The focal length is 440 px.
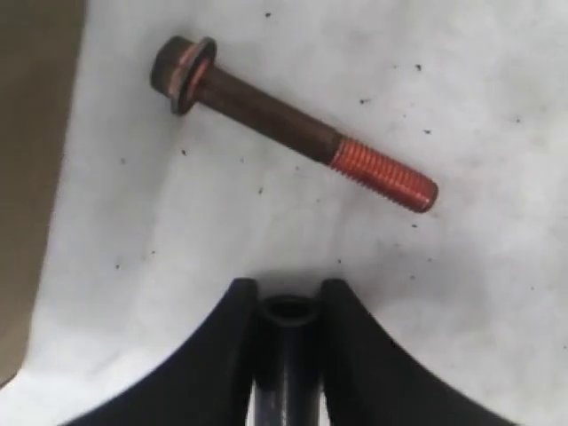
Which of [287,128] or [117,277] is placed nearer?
[287,128]

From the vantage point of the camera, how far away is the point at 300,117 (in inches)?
4.10

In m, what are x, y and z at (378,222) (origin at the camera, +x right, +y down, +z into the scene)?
(0.025, 0.007, 0.116)

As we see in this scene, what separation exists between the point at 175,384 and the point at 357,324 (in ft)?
0.128

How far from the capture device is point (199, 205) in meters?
0.121

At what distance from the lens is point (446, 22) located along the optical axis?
105 mm

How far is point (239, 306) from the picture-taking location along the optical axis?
97 mm

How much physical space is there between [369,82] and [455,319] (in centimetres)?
6.7

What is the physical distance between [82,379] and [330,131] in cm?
10.7

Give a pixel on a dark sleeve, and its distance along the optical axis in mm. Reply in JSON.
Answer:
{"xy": [288, 356], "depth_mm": 102}

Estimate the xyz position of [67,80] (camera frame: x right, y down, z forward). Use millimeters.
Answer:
(-54, -28, 109)

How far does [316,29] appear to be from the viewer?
109 mm

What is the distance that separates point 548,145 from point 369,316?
61 millimetres

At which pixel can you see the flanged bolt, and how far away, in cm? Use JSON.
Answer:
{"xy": [284, 120], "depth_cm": 10.3}

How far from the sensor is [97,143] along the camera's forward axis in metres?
0.121

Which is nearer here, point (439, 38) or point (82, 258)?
point (439, 38)

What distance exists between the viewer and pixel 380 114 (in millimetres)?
111

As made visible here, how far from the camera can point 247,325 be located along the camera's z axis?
93 mm
